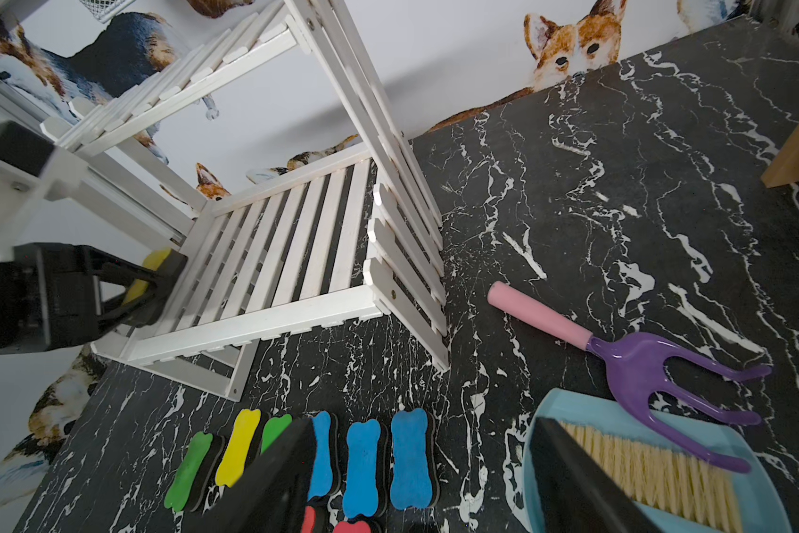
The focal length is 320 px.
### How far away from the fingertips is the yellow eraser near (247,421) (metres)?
0.374 metres.

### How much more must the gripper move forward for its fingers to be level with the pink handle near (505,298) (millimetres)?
210 millimetres.

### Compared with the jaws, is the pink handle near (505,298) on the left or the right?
Right.

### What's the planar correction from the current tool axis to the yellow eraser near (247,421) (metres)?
0.214 metres to the left, 0.243 metres down.

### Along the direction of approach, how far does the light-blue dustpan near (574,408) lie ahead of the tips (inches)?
4.9 inches.

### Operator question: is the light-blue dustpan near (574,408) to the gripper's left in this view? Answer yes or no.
No.

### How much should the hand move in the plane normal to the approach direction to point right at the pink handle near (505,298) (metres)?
0.077 metres to the right, 0.095 metres down.

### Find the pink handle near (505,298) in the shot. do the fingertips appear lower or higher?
Lower.

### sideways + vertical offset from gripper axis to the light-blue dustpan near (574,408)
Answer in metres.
0.121 metres to the right, 0.139 metres down.

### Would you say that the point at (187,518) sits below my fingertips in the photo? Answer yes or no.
Yes.

